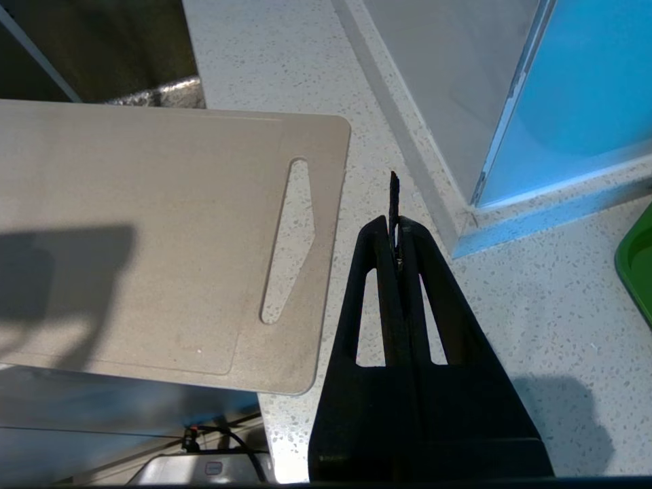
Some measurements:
[INFO] sensor-to-spot at (434,166) distance (centimetres): 34
[INFO] nearer item, the spot at (586,264) vs the spot at (28,221): spot at (586,264)
[INFO] distant one of the spot at (526,335), the spot at (52,208): spot at (52,208)
[INFO] Euclidean the spot at (586,264)–the spot at (52,208) (centimetres): 45
